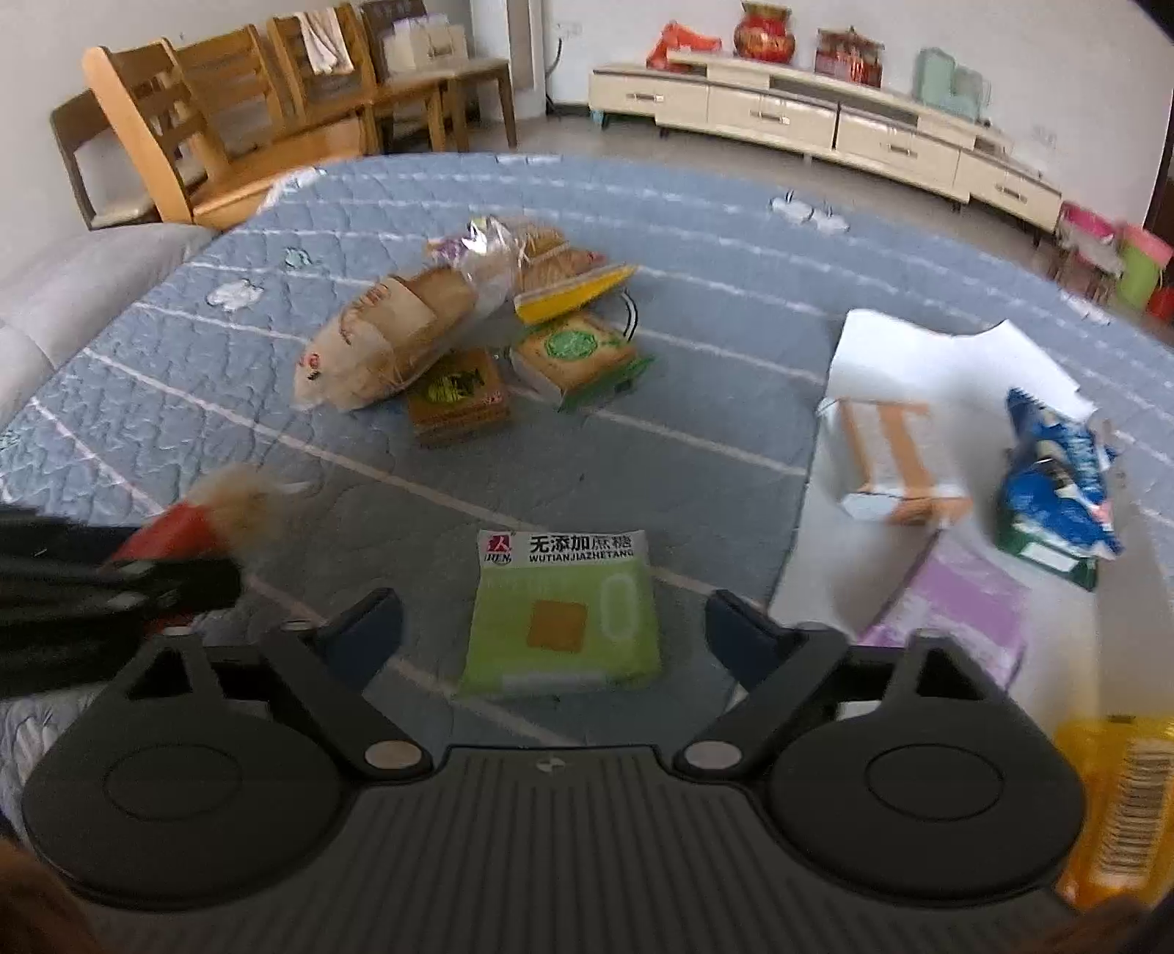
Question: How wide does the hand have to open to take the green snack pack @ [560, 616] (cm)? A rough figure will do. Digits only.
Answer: 5

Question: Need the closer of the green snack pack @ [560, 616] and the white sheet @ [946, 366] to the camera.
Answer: green snack pack

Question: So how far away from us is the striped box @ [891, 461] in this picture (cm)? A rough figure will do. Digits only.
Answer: 18

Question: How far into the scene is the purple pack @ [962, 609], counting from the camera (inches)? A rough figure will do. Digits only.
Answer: 5

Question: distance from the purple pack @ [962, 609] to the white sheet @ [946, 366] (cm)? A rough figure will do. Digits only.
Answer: 15

